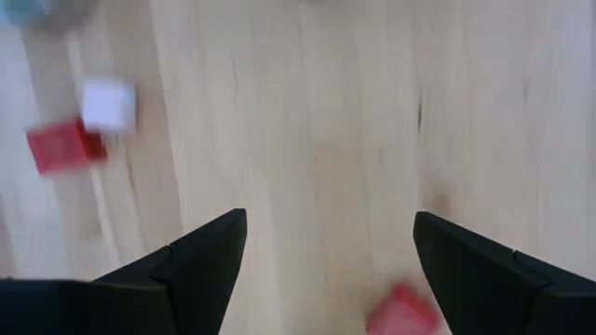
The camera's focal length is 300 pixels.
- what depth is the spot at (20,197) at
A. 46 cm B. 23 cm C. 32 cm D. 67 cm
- C. 32 cm
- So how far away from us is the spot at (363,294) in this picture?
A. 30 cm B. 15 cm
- A. 30 cm
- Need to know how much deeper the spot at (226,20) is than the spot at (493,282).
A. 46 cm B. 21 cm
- B. 21 cm
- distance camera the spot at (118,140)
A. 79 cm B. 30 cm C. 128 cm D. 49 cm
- B. 30 cm
